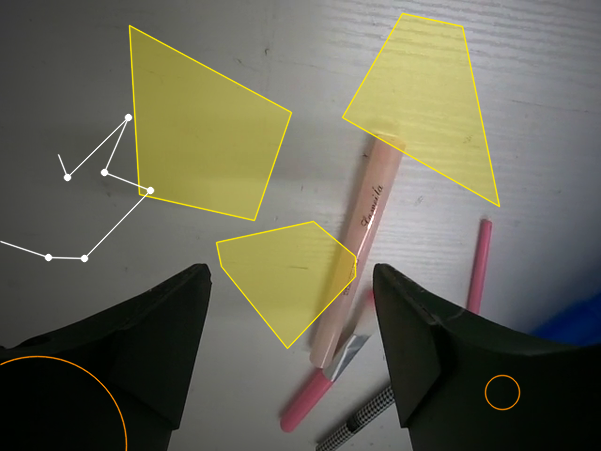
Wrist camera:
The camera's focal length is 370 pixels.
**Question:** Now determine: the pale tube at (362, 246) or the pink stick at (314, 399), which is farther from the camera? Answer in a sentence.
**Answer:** When the pale tube at (362, 246) and the pink stick at (314, 399) are compared by camera distance, the farther is the pink stick.

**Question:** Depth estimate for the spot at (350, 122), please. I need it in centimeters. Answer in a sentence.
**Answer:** The spot at (350, 122) lies at roughly 15.3 cm from the camera.

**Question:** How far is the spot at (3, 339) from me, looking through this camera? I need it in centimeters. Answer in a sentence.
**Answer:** The distance between the camera and the spot at (3, 339) comes out to 21.1 cm.

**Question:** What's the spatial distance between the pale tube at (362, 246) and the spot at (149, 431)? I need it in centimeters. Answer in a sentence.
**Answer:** The vector from the pale tube at (362, 246) to the spot at (149, 431) has a length of 11.8 cm.

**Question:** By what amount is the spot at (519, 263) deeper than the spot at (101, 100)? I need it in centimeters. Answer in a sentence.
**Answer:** Depth-wise, the spot at (519, 263) exceeds the spot at (101, 100) by 3.8 cm.

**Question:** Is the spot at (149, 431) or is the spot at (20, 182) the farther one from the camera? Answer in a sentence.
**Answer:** Depth comparison of the spot at (149, 431) and the spot at (20, 182): the farther is the spot at (20, 182).

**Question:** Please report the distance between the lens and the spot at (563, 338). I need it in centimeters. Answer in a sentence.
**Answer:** Looking through the camera, the spot at (563, 338) is about 19.0 cm away.

